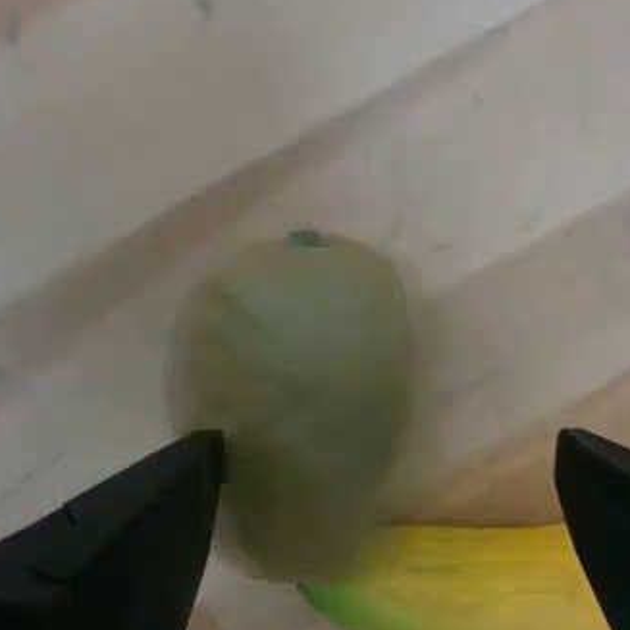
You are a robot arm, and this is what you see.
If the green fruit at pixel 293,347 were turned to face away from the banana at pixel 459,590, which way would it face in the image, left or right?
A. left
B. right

A

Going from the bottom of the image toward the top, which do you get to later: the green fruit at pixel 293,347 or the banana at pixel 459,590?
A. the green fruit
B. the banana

A

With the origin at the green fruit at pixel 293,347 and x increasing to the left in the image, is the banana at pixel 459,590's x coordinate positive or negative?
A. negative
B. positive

A

